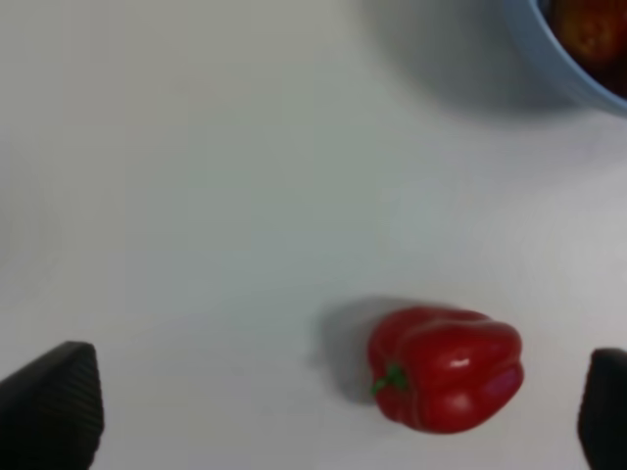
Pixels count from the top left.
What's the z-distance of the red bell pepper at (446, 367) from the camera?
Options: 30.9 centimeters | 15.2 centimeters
30.9 centimeters
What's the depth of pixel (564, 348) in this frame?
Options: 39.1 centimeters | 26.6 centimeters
39.1 centimeters
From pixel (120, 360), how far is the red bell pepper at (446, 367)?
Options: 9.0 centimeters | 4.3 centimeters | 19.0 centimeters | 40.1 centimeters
19.0 centimeters
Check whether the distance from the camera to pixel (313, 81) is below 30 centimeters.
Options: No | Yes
No
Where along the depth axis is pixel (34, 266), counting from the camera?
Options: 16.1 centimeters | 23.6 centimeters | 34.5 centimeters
34.5 centimeters
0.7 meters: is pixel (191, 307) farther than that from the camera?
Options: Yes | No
No
